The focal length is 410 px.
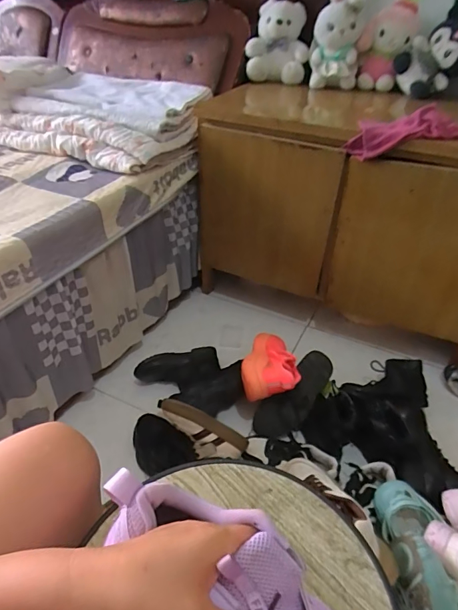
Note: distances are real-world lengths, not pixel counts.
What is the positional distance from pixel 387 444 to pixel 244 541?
627mm

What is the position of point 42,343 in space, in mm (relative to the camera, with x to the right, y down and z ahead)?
(-367, 76, 810)

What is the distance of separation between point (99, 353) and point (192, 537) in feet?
2.539

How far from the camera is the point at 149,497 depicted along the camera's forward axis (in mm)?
306

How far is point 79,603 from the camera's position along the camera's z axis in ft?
0.755

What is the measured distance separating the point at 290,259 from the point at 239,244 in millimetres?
163

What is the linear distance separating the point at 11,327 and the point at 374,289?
0.806 metres

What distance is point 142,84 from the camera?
1.148 m

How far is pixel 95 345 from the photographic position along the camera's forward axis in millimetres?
969

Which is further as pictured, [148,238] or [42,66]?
[42,66]

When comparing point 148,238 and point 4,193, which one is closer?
point 4,193

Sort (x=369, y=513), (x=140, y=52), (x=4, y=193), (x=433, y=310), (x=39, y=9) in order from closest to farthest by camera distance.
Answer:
1. (x=369, y=513)
2. (x=4, y=193)
3. (x=433, y=310)
4. (x=140, y=52)
5. (x=39, y=9)

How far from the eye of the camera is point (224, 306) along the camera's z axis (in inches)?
50.57

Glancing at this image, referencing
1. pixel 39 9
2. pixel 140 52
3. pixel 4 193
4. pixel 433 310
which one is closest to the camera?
pixel 4 193

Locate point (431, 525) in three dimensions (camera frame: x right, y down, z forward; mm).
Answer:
(318, 346, 648)

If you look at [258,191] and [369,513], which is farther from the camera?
[258,191]

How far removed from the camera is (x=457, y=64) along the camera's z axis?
3.411ft

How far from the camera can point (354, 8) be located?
104.3 centimetres

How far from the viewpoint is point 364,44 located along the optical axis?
1095mm

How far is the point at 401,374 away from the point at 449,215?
37.2 cm

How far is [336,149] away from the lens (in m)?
0.881

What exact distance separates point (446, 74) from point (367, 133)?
0.422m

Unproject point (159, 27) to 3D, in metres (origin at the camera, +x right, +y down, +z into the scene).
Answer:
(-0.202, -0.807, 1.199)
